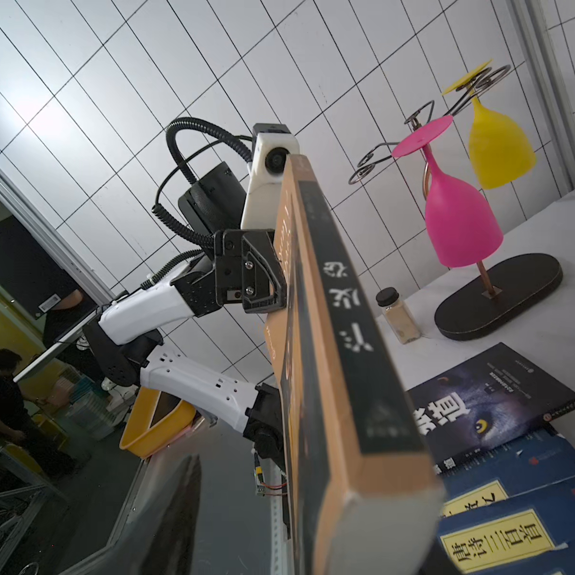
(1) Distance from the end of the fingers to the dark book at (527, 537), please. (Unit: centimeters) Just the number.
Solution: 5.9
